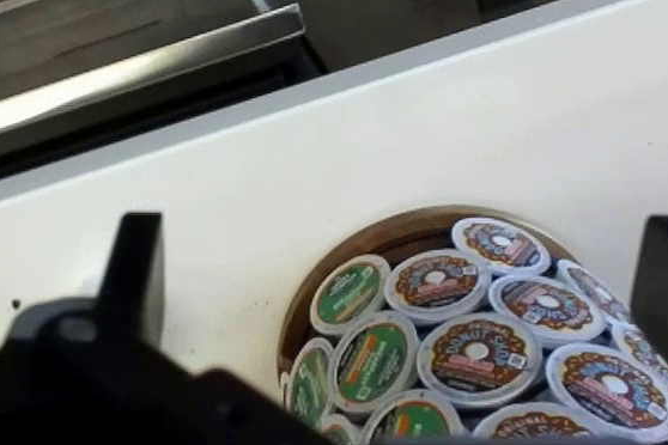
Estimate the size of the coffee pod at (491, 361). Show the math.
Physical size ≈ 4.9 cm
Edges: (417, 361), (542, 361)
Size in the image = 542 - 417 = 125 px
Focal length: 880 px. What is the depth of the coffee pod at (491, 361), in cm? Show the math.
Depth = focal length × physical size / size in the image = 880 × 4.9 / 125 = 34.5 cm
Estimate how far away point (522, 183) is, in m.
0.492
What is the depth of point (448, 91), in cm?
47.1
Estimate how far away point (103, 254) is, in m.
0.493
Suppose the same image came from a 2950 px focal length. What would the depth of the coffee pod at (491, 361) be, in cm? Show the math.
Depth = focal length × physical size / size in the image = 2950 × 4.9 / 125 = 115.6 cm
